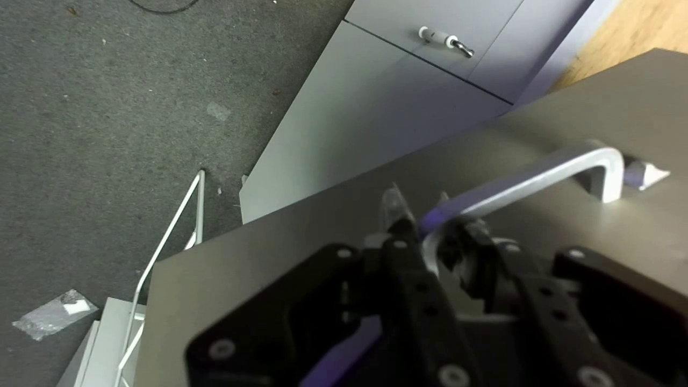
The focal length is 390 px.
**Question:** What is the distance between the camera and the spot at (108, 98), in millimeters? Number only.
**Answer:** 1148

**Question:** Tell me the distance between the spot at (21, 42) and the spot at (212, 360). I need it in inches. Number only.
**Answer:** 52.7

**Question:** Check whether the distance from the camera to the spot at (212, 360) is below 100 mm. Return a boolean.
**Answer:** true

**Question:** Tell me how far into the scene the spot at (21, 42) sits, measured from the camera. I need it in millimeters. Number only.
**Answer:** 1038

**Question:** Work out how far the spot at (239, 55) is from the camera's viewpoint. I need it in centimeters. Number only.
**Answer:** 118.4

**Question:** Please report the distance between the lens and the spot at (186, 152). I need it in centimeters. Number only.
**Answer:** 127.9

